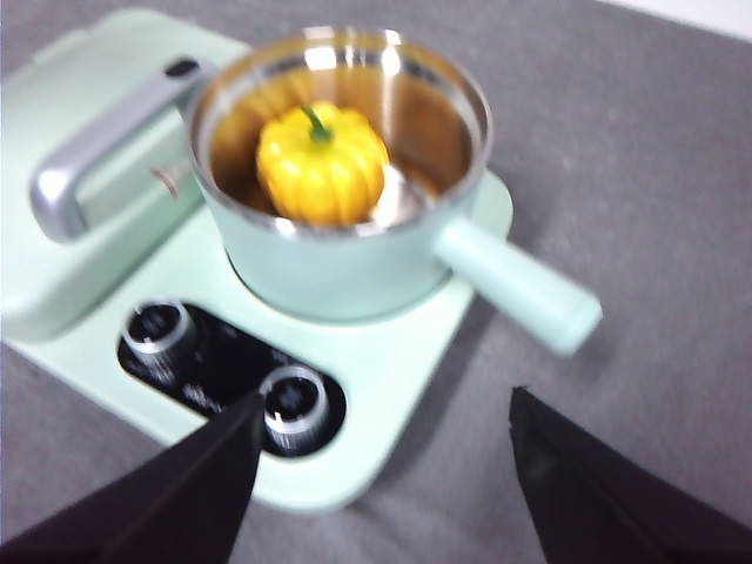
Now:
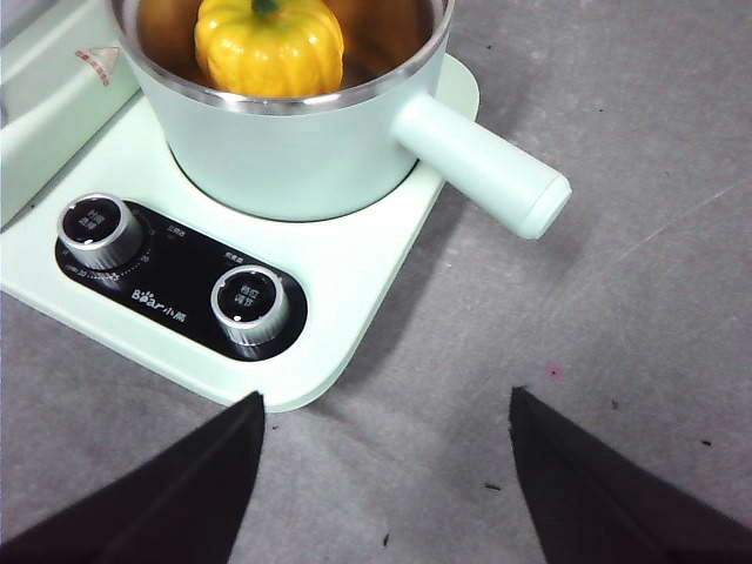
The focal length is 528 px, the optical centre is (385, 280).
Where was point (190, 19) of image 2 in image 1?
[253, 141]
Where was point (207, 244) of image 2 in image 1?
[255, 346]
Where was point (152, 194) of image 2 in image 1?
[209, 297]
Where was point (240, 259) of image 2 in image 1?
[285, 360]
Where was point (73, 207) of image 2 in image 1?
[137, 309]
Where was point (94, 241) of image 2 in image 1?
[153, 340]
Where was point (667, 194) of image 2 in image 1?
[699, 299]
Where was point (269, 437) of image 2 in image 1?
[303, 532]
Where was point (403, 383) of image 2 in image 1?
[436, 485]
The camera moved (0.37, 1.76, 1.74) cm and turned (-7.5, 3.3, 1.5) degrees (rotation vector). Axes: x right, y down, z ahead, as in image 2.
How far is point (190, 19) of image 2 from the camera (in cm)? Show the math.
Same point in image 1: (253, 141)
Lens distortion: small
With the camera's turn undone = (253, 141) rotated by (7.5, -3.3, -1.5) degrees = (209, 65)
Shift in y = 65 − 19 = 46 px
Pixels from centre = 65 − 280 = -215 px
Depth = (focal length × move down − pixels from centre × move ahead) ÷ shift = (528 × 1.76 − (-215) × 1.74) ÷ 46 = (929.28 − (-374.1)) ÷ 46 = 1303.38 ÷ 46 = 28.3 cm
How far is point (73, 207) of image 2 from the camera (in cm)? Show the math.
Same point in image 1: (137, 309)
Lens distortion: small
With the camera's turn undone = (137, 309) rotated by (7.5, -3.3, -1.5) degrees = (99, 247)
Shift in y = 247 − 207 = 40 px
Pixels from centre = 247 − 280 = -33 px
Depth = (focal length × move down − pixels from centre × move ahead) ÷ shift = (528 × 1.76 − (-33) × 1.74) ÷ 40 = (929.28 − (-57.42)) ÷ 40 = 986.7 ÷ 40 = 24.7 cm
